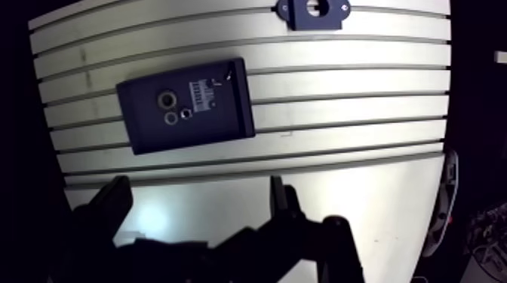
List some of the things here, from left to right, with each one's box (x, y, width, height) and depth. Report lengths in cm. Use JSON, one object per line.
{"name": "dark blue box", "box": [116, 58, 139, 96], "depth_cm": 46.1}
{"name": "metal nut", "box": [158, 90, 19, 20], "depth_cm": 45.6}
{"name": "metal nut", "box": [164, 112, 14, 14], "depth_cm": 46.8}
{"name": "metal nut", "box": [180, 108, 13, 12], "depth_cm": 46.2}

